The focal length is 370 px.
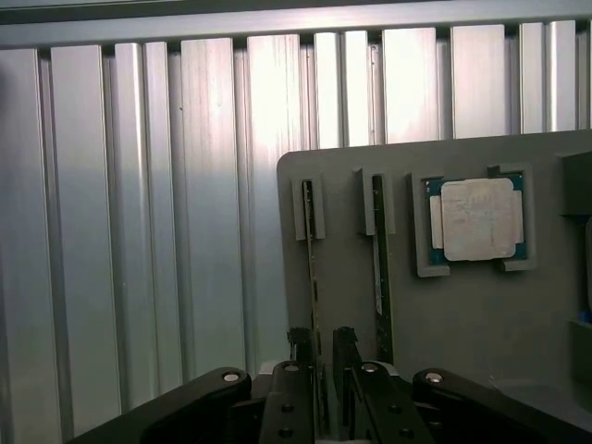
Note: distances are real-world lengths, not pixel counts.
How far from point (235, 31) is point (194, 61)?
0.098 feet

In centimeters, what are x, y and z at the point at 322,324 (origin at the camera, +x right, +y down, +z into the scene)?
(1.6, 5.6, 21.0)

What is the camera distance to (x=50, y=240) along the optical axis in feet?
0.73

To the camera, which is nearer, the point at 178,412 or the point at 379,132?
the point at 178,412

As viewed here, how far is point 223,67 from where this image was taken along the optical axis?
0.709 feet

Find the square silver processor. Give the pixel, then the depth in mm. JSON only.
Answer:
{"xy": [476, 219], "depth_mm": 192}

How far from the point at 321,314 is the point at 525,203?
0.416 ft

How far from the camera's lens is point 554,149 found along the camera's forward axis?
20.4 cm

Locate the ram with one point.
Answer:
(314, 268)

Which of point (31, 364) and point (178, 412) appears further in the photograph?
point (31, 364)

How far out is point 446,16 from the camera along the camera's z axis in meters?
0.21

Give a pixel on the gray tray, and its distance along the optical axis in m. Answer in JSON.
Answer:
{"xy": [462, 324], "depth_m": 0.208}

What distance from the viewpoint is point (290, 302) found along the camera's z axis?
213mm

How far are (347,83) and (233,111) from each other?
0.07m

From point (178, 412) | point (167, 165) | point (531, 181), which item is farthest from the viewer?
point (167, 165)

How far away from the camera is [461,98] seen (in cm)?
21.1

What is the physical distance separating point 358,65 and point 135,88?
0.439 feet

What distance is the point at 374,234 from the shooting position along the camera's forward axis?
0.19 meters

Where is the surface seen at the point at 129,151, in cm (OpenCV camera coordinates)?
(-10.0, -4.6, 21.9)

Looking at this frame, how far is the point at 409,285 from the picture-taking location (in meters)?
0.21
